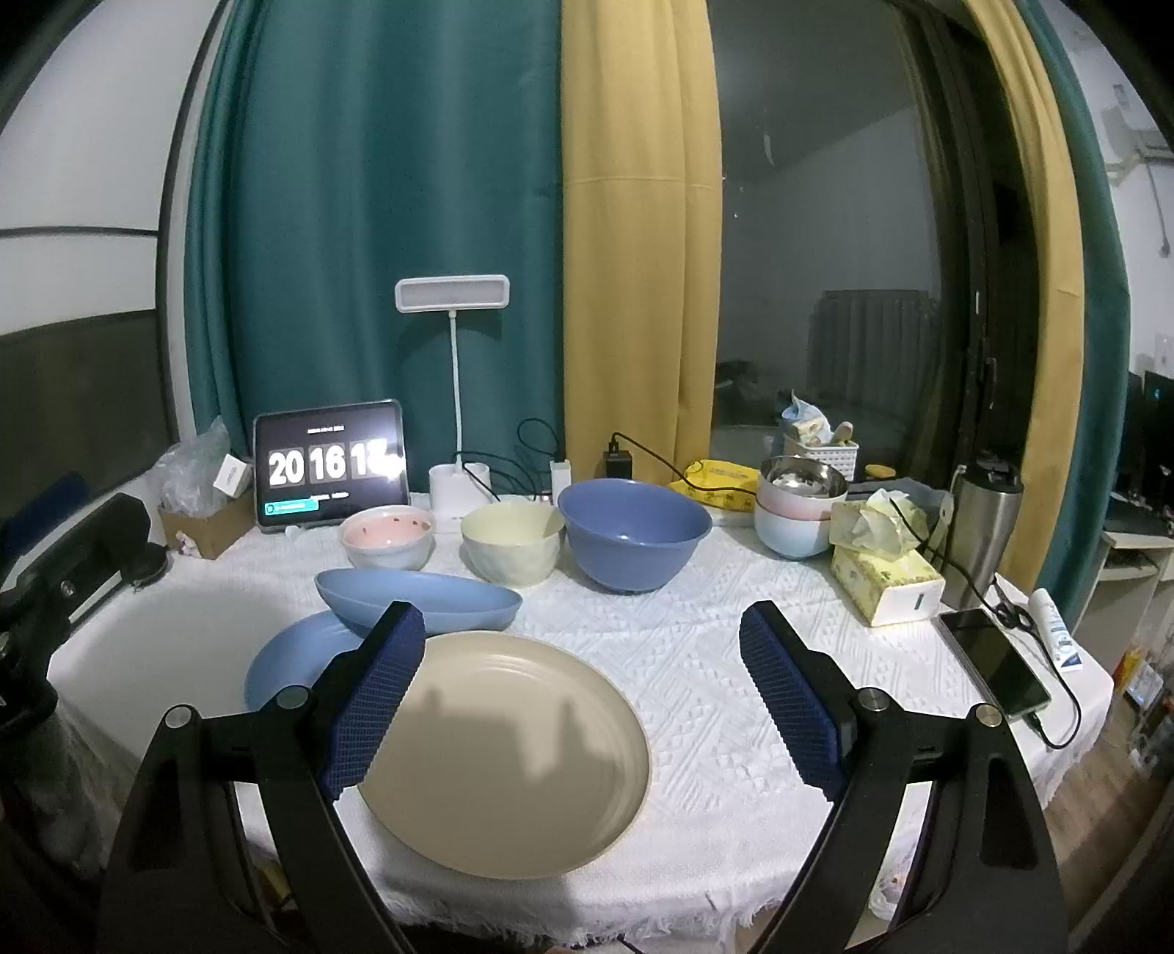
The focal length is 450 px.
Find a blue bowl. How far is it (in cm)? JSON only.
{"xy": [625, 544], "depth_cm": 40.5}
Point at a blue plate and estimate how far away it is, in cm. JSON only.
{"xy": [295, 657], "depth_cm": 32.7}
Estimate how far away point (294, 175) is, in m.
0.49
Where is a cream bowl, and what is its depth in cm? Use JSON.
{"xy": [507, 528], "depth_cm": 54.8}
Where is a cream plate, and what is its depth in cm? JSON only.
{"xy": [511, 759], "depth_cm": 26.5}
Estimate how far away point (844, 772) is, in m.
0.06
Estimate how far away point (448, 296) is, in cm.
54.8
